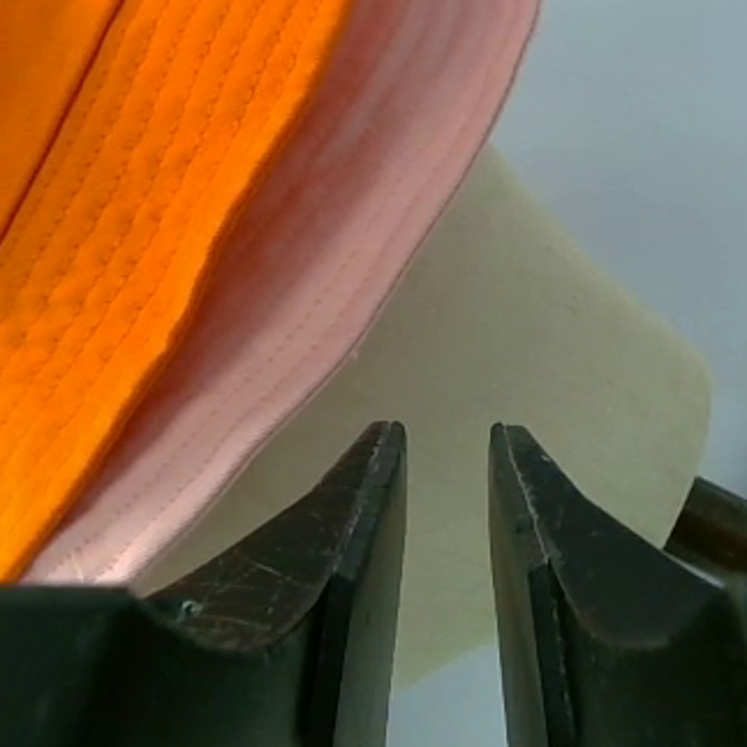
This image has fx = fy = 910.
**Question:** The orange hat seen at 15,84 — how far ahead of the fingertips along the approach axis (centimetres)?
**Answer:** 10.0cm.

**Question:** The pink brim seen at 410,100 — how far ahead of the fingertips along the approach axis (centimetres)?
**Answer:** 9.7cm.

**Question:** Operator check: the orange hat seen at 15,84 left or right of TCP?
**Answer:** Left.

